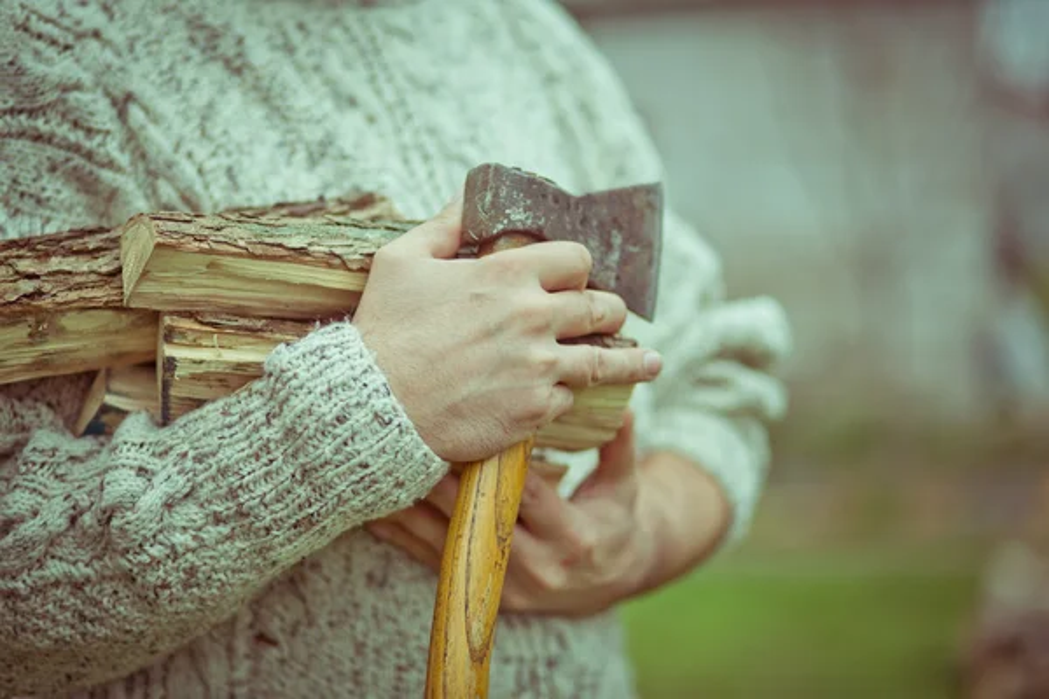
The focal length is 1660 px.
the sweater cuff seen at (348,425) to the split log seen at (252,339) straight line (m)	0.080
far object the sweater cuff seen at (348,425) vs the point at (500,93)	point at (500,93)
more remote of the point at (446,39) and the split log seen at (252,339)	point at (446,39)
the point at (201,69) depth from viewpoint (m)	1.074
